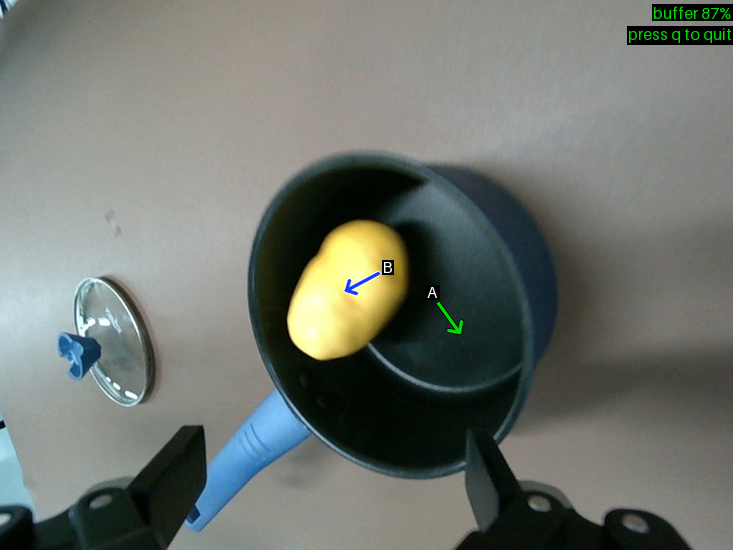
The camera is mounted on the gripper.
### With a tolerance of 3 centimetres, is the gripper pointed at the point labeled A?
Nope.

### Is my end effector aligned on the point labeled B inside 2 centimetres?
Nope.

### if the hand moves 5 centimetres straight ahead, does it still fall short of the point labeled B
Yep.

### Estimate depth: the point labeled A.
28.3 centimetres.

